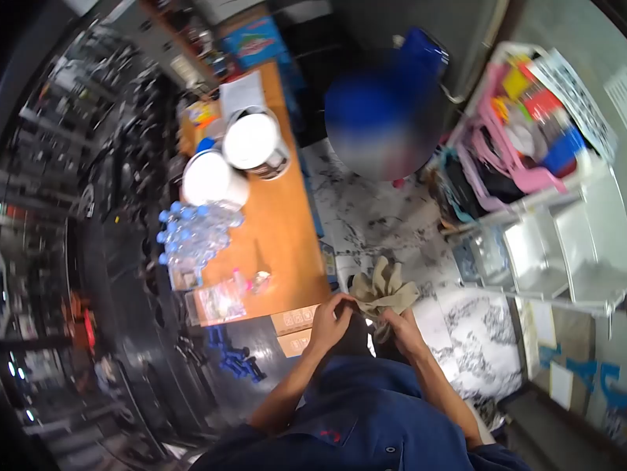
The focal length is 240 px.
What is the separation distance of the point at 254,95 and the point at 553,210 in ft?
4.33

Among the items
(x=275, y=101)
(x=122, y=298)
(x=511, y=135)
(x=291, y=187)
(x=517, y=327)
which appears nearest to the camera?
(x=511, y=135)

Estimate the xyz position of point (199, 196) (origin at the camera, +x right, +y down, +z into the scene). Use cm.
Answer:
(-39.1, -13.1, 75.1)

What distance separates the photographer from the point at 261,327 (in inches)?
70.84

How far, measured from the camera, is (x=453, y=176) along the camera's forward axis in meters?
0.97

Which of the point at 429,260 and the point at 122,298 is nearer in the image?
the point at 429,260

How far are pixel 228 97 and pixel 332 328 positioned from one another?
1206 millimetres

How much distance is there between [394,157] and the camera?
1.56m

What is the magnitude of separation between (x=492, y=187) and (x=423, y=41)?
3.029ft

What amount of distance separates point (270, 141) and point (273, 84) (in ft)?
1.81

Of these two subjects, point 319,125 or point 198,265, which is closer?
point 198,265

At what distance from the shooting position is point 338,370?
0.55 meters

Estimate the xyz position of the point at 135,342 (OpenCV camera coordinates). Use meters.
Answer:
(-2.277, 1.311, 2.202)

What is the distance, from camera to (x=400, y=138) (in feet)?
4.92

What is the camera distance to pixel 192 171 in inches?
31.12

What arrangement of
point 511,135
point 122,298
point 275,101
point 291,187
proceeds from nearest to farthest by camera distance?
point 511,135 → point 291,187 → point 275,101 → point 122,298

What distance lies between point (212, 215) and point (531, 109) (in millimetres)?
994

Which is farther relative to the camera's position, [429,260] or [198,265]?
[429,260]

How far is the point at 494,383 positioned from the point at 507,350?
0.32 m

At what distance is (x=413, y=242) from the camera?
1.54 meters

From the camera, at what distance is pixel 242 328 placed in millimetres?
1806

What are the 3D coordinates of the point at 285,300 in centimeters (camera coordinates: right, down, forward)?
(-10.6, 24.1, 87.7)

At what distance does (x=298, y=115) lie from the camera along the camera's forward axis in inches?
70.87
